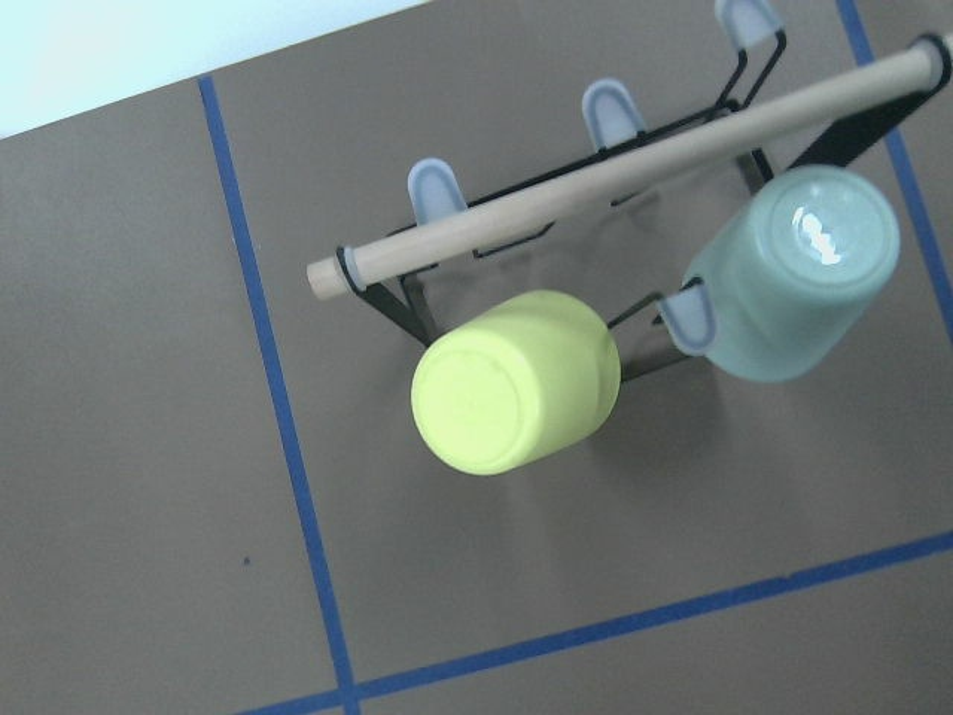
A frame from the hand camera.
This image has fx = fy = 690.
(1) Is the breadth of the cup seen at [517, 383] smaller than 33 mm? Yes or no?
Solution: no
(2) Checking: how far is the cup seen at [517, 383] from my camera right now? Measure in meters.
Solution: 0.256
